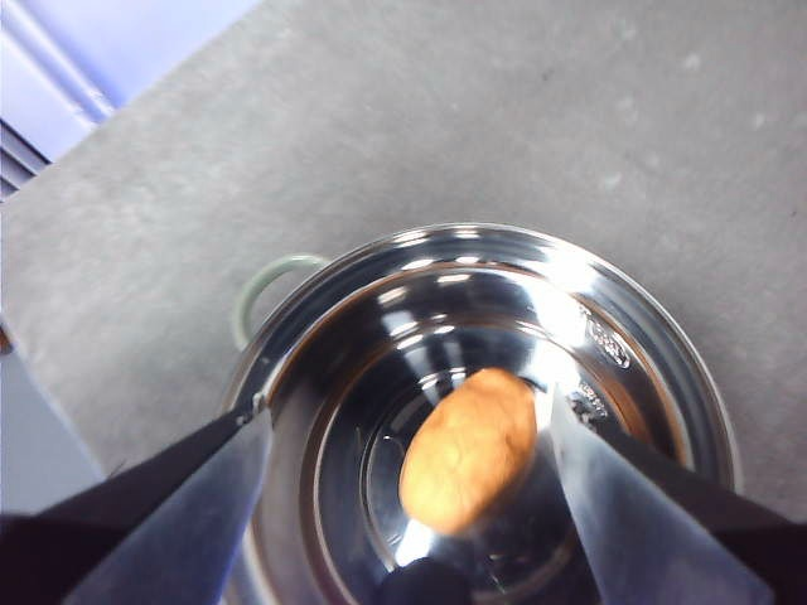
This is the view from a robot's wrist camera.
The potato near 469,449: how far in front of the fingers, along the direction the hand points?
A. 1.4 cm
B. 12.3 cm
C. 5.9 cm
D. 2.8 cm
B. 12.3 cm
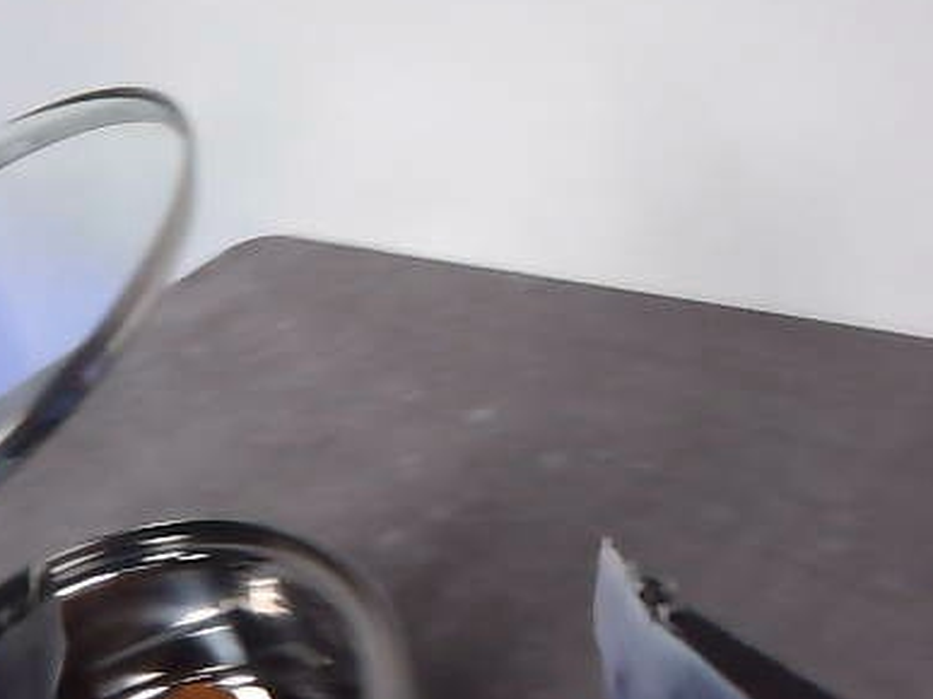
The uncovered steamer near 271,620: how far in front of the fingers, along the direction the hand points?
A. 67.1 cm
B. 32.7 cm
B. 32.7 cm
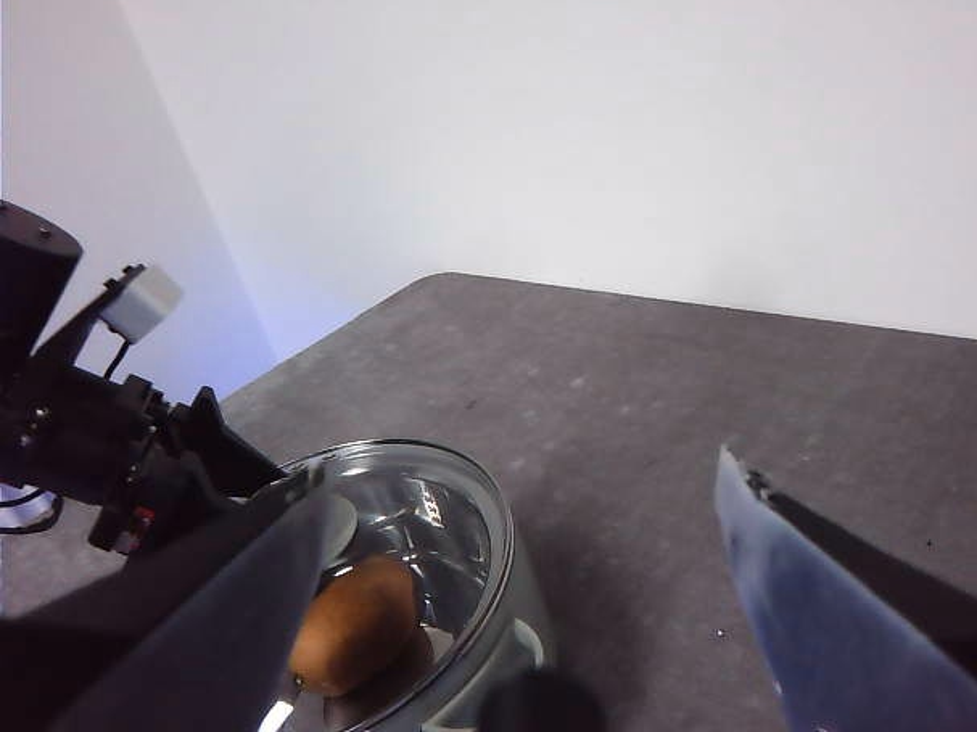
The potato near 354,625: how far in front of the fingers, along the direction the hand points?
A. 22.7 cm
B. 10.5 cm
A. 22.7 cm
